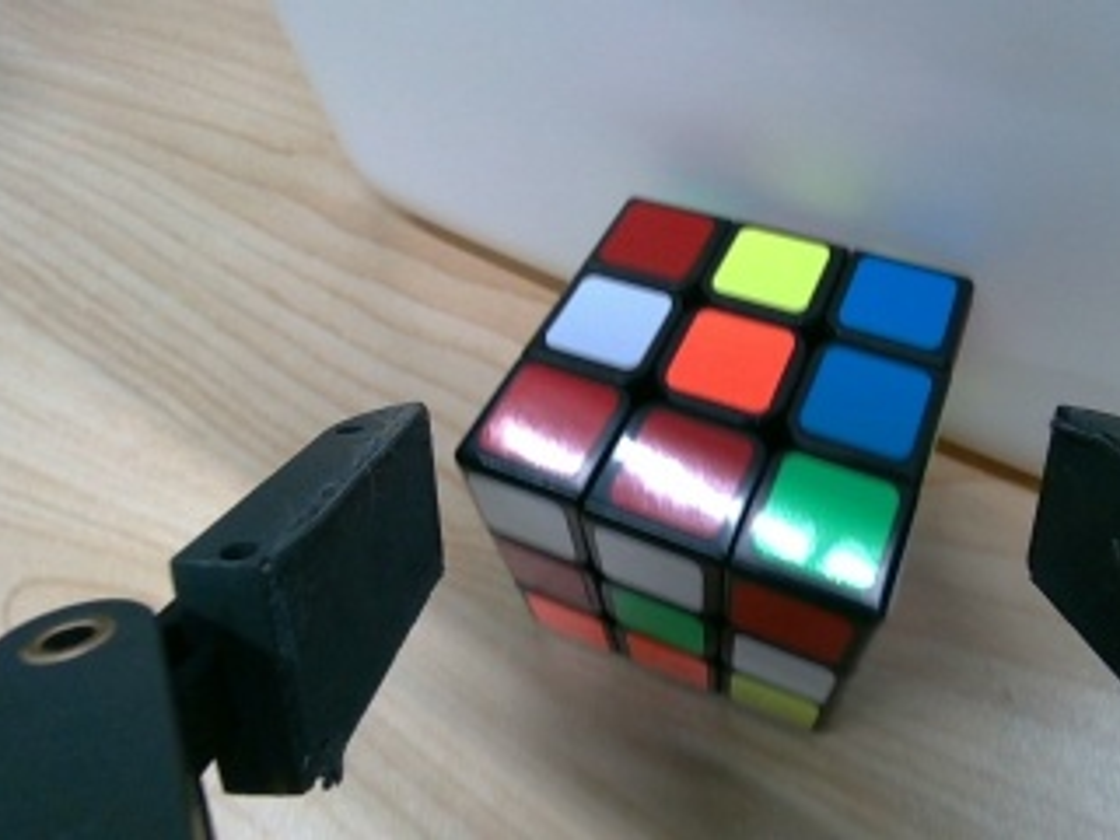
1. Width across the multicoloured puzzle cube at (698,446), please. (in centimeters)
Just about 5.6 centimeters.
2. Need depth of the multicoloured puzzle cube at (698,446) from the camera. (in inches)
Somewhere near 3.8 inches.
